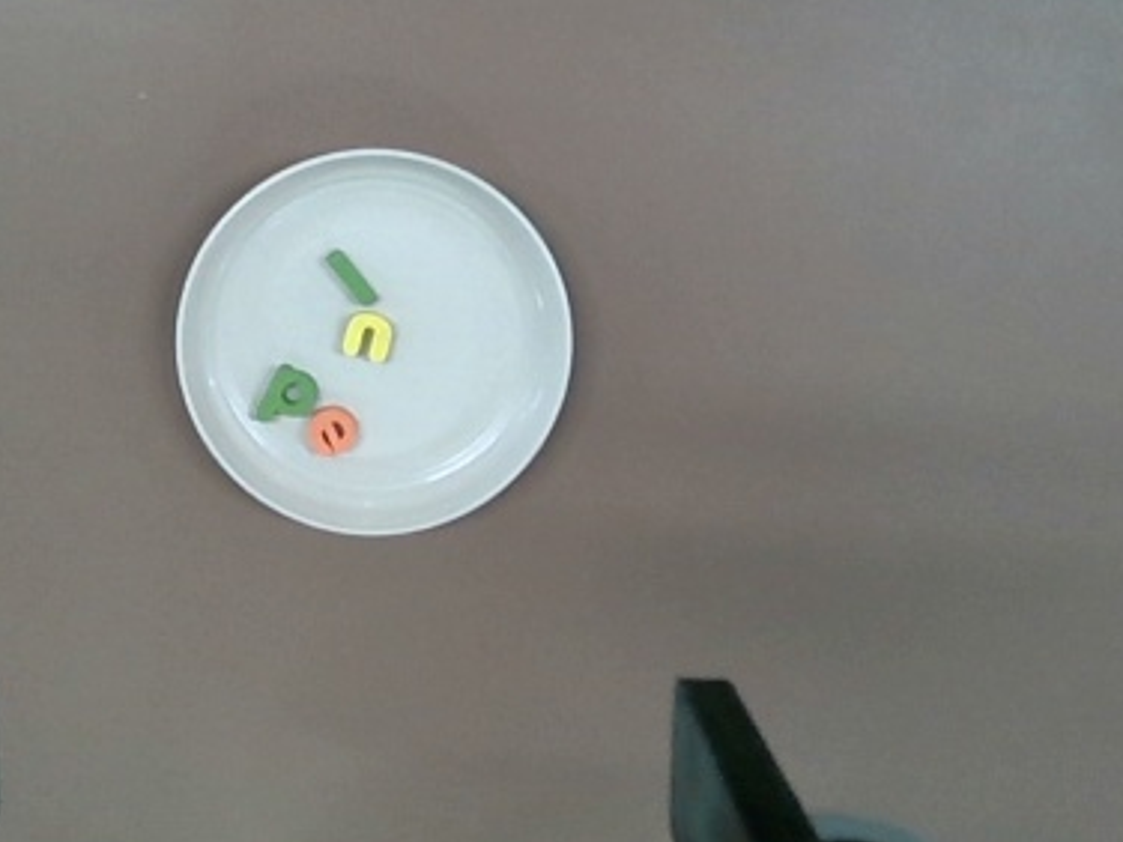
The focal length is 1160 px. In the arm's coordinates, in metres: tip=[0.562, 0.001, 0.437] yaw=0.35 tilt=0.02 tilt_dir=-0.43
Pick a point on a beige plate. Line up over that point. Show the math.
Beige plate: pixel (473, 323)
Going straight down, the gripper lands at: (375, 286)
Offset right in the image ≈ 0.050 m
Offset up in the image ≈ -0.020 m
Image right, in the arm's axes = (cos(yaw), sin(yaw)) = (cos(0.35), sin(0.35)) = (0.939, 0.343)
Image up, in the arm's axes = (-sin(yaw), cos(yaw)) = (-0.343, 0.939)
Move = offset right × image right + offset up × image up = 0.050 × (0.939, 0.343) + (-0.020) × (-0.343, 0.939) = (0.054, -0.002) m
Target = tip + move = (0.562, 0.001) + (0.054, -0.002) = (0.616, -0.001) m
Length of the move = √(0.054² + (-0.002)²) = 0.054 m
Lined up to begin with (within 0.02 m)? 0.054 ≥ 0.02, so no
